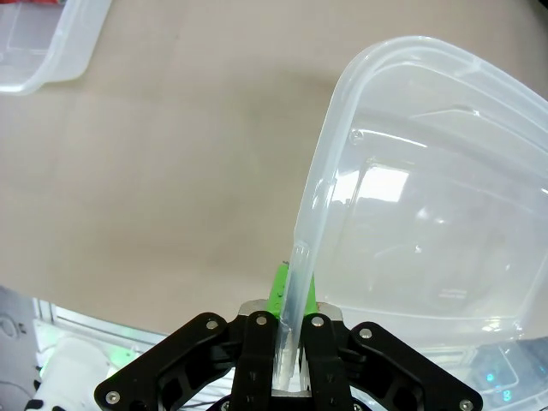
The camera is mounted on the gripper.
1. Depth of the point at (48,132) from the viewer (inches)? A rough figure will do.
11 in
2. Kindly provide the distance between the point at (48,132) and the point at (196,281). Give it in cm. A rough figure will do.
24 cm
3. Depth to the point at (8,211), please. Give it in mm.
289 mm
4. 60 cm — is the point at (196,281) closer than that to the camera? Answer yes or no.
yes
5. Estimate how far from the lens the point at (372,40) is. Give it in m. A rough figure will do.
0.28 m
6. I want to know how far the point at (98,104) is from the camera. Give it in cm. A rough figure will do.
27 cm
